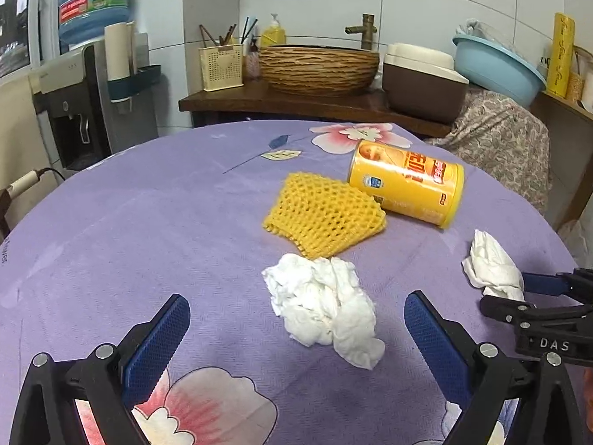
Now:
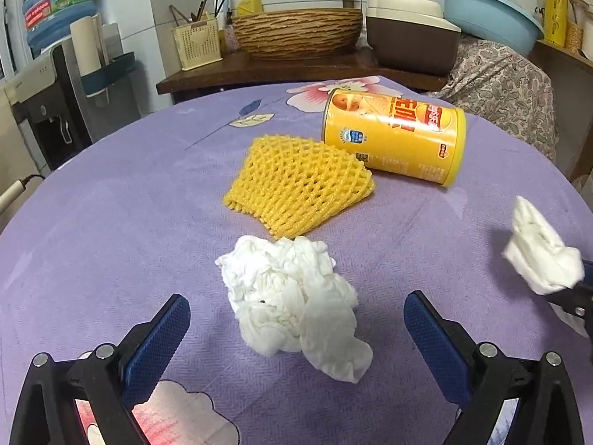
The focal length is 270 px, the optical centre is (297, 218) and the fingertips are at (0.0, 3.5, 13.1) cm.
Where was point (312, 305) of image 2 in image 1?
[343, 308]
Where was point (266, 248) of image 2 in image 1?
[309, 264]
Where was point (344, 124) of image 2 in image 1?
[367, 171]
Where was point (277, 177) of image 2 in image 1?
[310, 209]
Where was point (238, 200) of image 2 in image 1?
[277, 224]
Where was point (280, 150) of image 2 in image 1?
[313, 186]
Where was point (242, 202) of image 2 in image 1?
[281, 226]
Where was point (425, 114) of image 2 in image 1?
[432, 168]
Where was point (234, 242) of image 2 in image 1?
[275, 258]
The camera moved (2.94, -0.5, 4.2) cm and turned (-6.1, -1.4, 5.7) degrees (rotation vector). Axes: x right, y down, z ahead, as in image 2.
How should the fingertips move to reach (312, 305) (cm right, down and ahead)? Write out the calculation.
In image 1: (343, 308)
Lens distortion: too large to triangulate
Depth by eye ≈ 11.5 cm
Right of the camera = (x − centre x) × depth / focal length = (312 − 297) × 11.5 / 270 = 0.6 cm
Down from the camera = (y − centre y) × depth / focal length = (305 − 218) × 11.5 / 270 = 3.7 cm
Offset = (right, down, depth) − fingertips = (0.6, 3.7, 11.5) − (0.0, 3.5, 13.1) = (0.6, 0.2, -1.6) cm
Between the fingers? yes
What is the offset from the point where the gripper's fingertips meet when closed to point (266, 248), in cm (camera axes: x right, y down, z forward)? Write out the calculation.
In image 1: (309, 264)
Lens distortion: small
Corrected for the turn = (309, 264) rotated by (6.1, 1.4, -5.7) degrees = (318, 233)
Disparity in x = 318 − 266 = 52 px
Pixels from centre = 318 − 297 = 21 px
Depth = (focal length × move right − pixels from centre × move ahead) / disparity = (270 × 2.94 − 21 × 4.2) / 52 = (793.8 − 88.2) / 52 = 705.6 / 52 = 13.6 cm
Right of the camera = (x − centre x) × depth / focal length = (266 − 297) × 13.6 / 270 = -1.6 cm
Down from the camera = (y − centre y) × depth / focal length = (248 − 218) × 13.6 / 270 = 1.5 cm
Offset = (right, down, depth) − fingertips = (-1.6, 1.5, 13.6) − (0.0, 3.5, 13.1) = (-1.6, -2.0, 0.5) cm
Between the fingers? maybe
